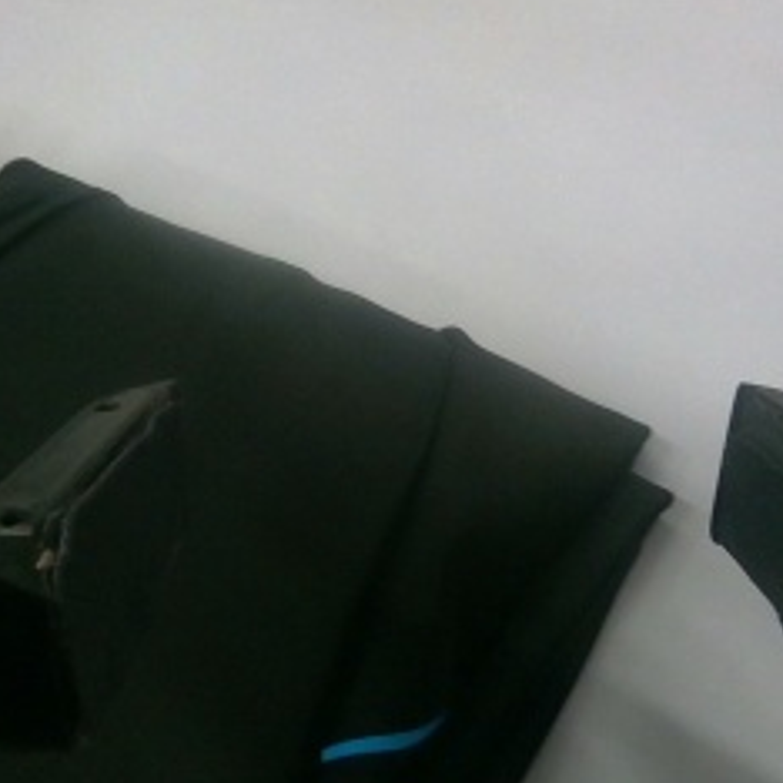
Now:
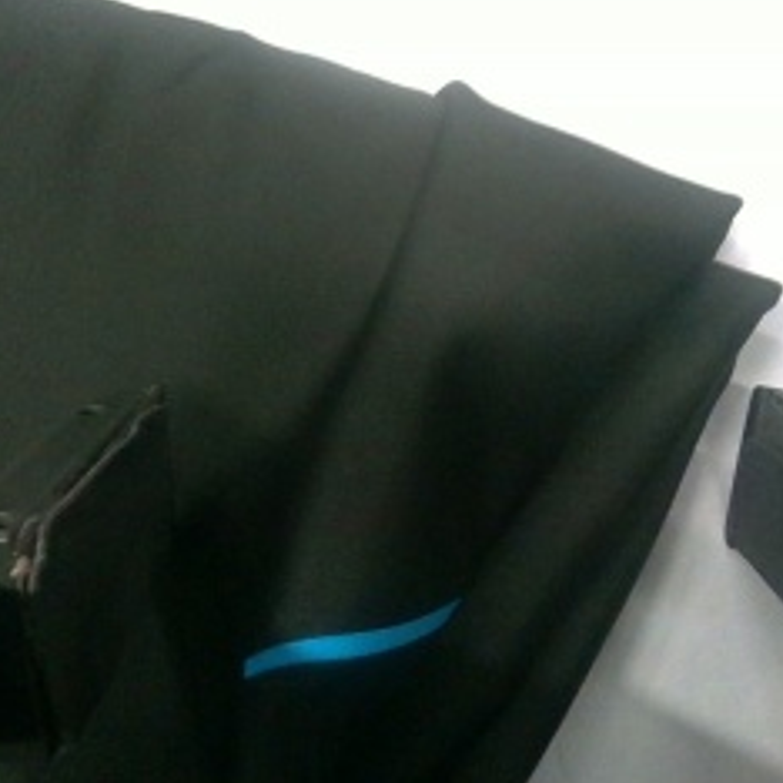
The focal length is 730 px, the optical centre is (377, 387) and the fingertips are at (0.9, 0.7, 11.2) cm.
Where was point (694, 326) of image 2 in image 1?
[620, 514]
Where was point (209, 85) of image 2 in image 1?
[284, 313]
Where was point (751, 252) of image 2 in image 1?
[652, 470]
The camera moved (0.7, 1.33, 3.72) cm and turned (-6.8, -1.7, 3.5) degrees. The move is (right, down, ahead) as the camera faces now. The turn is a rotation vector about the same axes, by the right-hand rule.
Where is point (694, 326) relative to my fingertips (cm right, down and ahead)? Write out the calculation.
Same point in image 1: (620, 514)
Lens distortion: small
With the camera's turn undone = (620, 514) rotated by (6.8, 1.7, -3.5) degrees = (646, 411)
Parallax in y = 411 - 326 = 85 px
Pixels from centre = 411 - 387 = 24 px
Depth = (focal length * move down - pixels from centre * move ahead) / parallax = (730 * 1.33 - 24 * 3.72) / 85 = (970.9 - 89.28) / 85 = 881.62 / 85 = 10.4 cm
Right of the camera = (x - centre x) * depth / focal length = (694 - 377) * 10.4 / 730 = 4.5 cm
Down from the camera = (y - centre y) * depth / focal length = (326 - 387) * 10.4 / 730 = -0.9 cm
From the fingertips = (right, down, depth) - fingertips = (4.5, -0.9, 10.4) - (0.9, 0.7, 11.2) = (3.6, -1.6, -0.8) cm
Between the fingers? maybe
